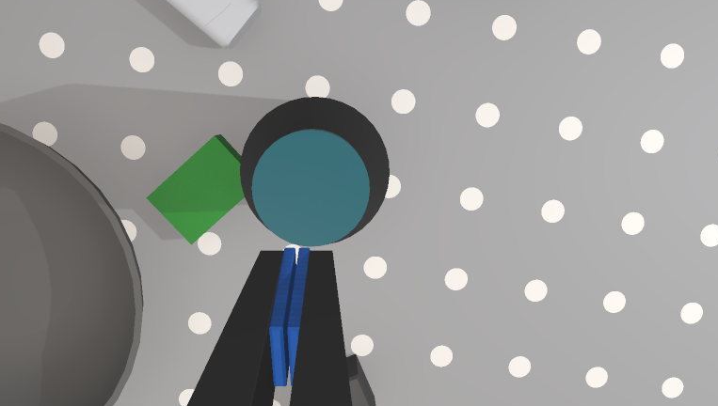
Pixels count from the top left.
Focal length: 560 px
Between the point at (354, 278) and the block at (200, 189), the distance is 8.9 centimetres.
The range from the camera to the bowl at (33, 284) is 27.5 centimetres.
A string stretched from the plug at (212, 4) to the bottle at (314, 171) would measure 14.0 centimetres.
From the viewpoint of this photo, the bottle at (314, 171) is 14.2 centimetres away.
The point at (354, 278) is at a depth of 28.8 centimetres.
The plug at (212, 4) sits 24.4 centimetres from the camera.
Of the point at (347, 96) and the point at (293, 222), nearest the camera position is the point at (293, 222).
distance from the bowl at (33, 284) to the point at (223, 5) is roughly 16.6 centimetres
